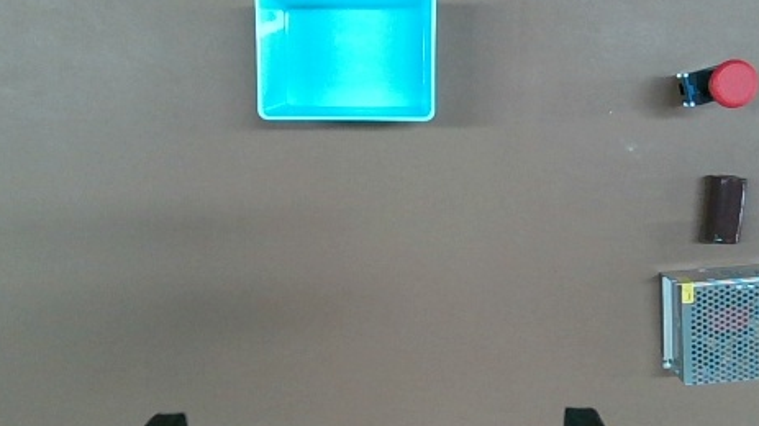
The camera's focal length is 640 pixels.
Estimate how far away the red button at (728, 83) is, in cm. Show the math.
Real size ≈ 4.0 cm
Edge pixels: (709, 83), (758, 83)
Apparent size = 758 − 709 = 49 px
Depth = focal length × real size ÷ apparent size = 640 × 4.0 ÷ 49 = 52.2 cm
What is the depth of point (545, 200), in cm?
60.1
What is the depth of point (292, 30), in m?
0.579
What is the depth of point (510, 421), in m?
0.637
